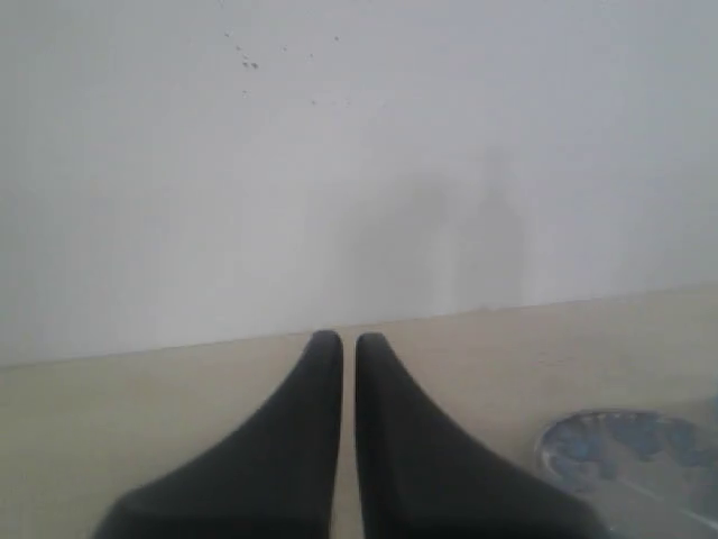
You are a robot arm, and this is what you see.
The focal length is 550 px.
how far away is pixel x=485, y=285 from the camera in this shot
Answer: about 28.9 inches
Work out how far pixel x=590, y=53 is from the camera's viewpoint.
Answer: about 25.6 inches
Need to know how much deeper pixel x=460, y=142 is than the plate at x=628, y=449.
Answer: about 7.1 inches
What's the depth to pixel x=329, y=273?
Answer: about 26.7 inches
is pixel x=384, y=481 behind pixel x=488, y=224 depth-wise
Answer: no
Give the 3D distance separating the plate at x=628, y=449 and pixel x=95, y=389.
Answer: about 20.9 inches
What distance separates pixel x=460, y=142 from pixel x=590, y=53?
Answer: about 7.1 inches
